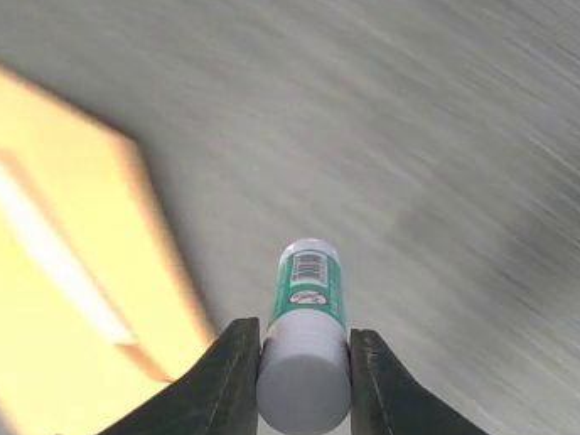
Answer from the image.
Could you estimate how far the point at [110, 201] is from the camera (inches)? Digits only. 13.4
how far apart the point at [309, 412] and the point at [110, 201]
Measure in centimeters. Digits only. 23.9
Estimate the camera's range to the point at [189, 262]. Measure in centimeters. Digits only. 32.5
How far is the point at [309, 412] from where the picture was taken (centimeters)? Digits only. 12.5
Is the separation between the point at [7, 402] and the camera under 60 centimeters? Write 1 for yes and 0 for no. 1
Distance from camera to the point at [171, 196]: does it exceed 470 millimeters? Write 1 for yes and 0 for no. 0
